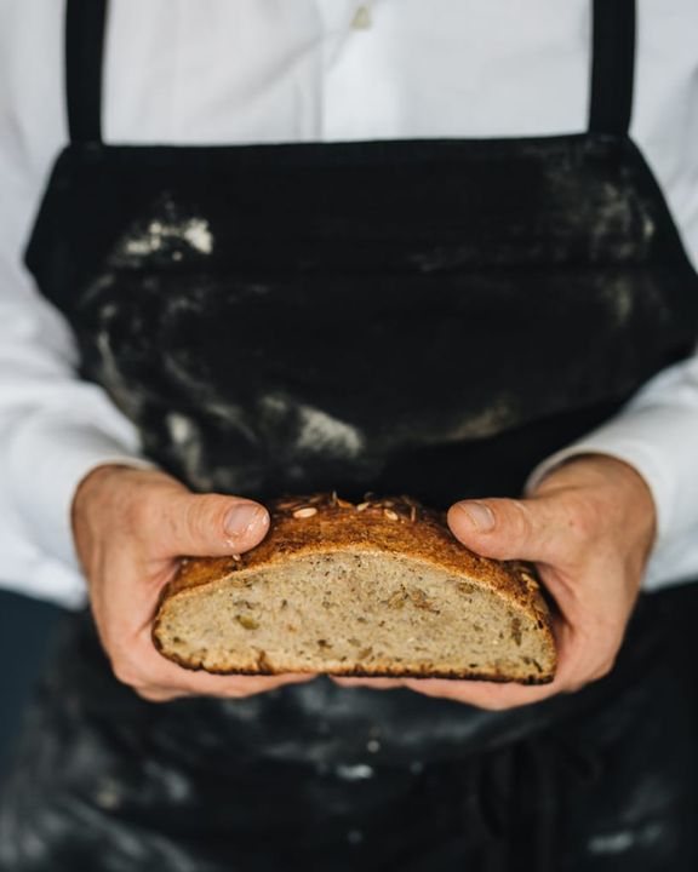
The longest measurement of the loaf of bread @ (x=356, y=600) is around 0.170 m.
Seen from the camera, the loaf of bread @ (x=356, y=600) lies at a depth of 0.638 m.
